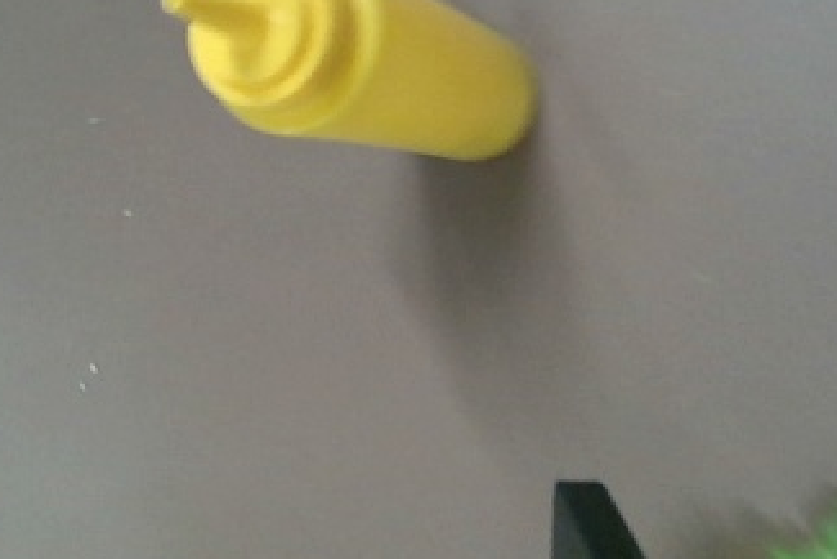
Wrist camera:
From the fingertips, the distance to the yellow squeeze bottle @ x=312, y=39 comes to 10 cm.
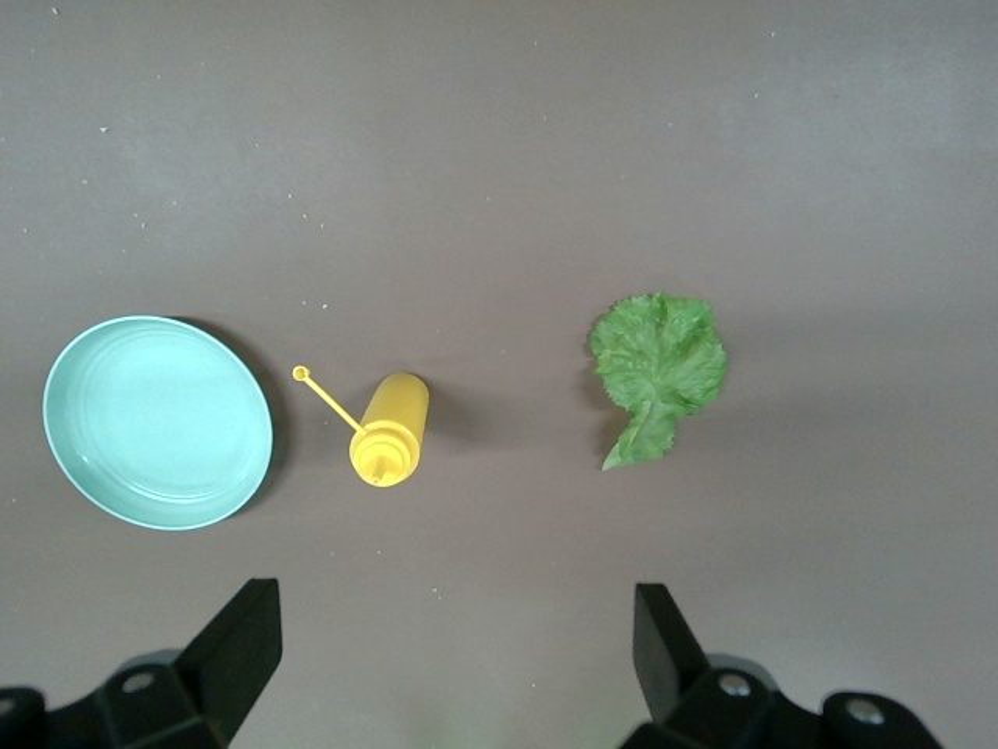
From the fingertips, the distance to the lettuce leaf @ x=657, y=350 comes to 40 cm.
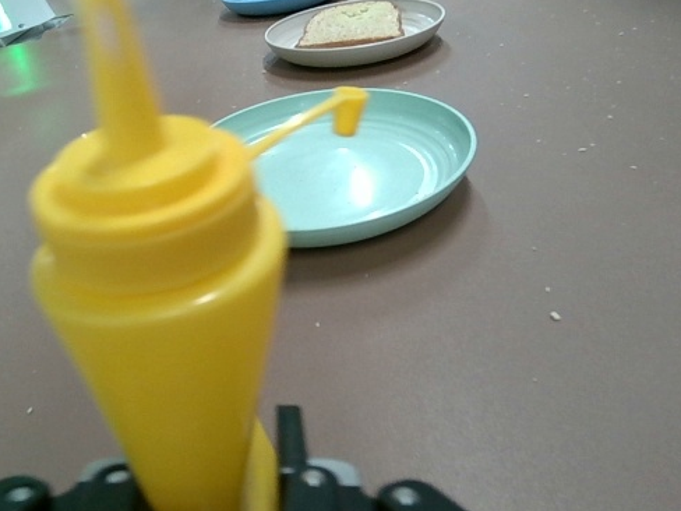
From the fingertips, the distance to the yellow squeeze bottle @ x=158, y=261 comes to 11 cm.
